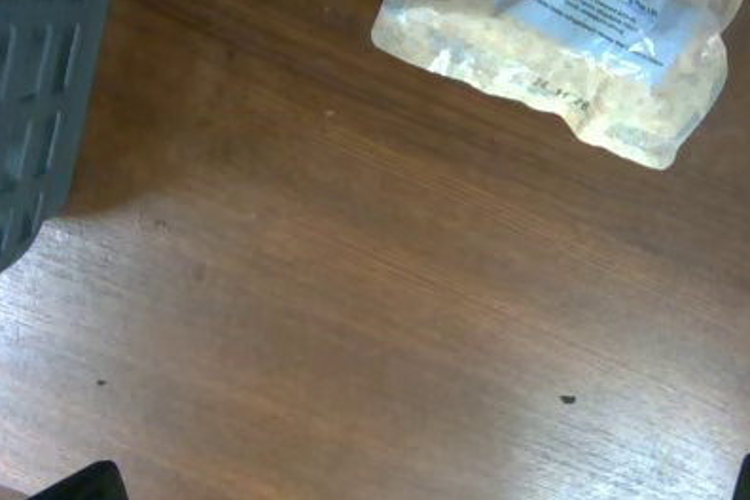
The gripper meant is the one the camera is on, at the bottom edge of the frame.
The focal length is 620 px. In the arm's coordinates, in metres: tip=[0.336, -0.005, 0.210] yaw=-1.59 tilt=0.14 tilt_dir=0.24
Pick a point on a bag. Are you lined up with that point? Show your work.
Bag: at (571, 19)
Going straight down, the gripper lands at: (451, 201)
Error right in the image: about 0.044 m
Error up in the image: about 0.081 m
Image right, in the arm's axes = (cos(yaw), sin(yaw)) = (cos(-1.59), sin(-1.59)) = (-0.019, -1.000)
Image up, in the arm's axes = (-sin(yaw), cos(yaw)) = (1.000, -0.019)
Move = error right * image right + error up * image up = 0.044 * (-0.019, -1.000) + 0.081 * (1.000, -0.019) = (0.080, -0.046) m
Target = tip + move = (0.336, -0.005) + (0.080, -0.046) = (0.416, -0.051) m
Distance to move = sqrt(0.080^2 + (-0.046)^2) = 0.092 m
Lined up (within 0.02 m)? 0.092 >= 0.02, so no
